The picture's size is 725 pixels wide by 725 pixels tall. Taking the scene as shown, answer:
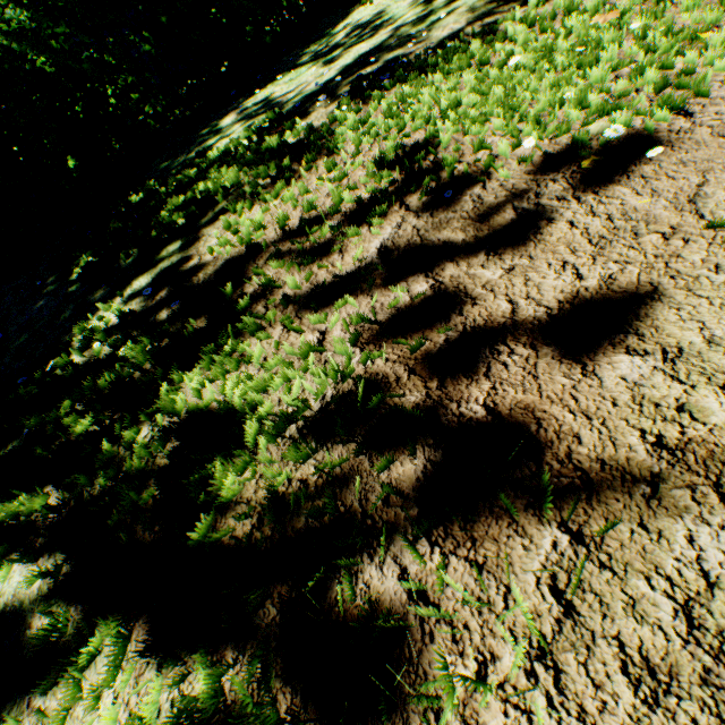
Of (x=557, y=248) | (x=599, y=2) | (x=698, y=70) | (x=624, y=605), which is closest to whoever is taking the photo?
(x=624, y=605)

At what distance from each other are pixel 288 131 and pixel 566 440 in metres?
3.92

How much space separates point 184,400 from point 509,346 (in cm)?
168

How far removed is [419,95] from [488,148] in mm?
1054

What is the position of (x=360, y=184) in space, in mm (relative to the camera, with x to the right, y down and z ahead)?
(-13, -1345, 2732)

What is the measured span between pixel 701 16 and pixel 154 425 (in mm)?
3910

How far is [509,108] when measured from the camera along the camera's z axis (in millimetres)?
2389

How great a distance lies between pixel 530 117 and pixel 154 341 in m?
2.79

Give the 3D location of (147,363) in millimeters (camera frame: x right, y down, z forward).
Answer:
(-1417, 4, 2393)

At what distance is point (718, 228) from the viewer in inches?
54.2

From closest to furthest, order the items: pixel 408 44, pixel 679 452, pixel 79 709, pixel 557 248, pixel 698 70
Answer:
pixel 679 452 → pixel 79 709 → pixel 557 248 → pixel 698 70 → pixel 408 44

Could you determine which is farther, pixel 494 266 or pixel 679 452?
pixel 494 266

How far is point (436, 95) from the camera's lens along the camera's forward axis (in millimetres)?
2926

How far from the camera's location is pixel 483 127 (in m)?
2.38

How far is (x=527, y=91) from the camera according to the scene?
2.47m

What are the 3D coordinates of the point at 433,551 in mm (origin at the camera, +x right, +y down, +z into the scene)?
(234, 622, 1196)

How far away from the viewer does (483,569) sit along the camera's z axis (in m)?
1.12

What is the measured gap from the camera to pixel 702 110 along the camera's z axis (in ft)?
5.76

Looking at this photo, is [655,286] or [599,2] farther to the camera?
[599,2]

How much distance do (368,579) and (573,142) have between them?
7.84 ft

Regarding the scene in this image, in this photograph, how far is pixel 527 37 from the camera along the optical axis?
2.83m

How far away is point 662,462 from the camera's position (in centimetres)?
111

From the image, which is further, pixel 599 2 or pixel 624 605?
pixel 599 2
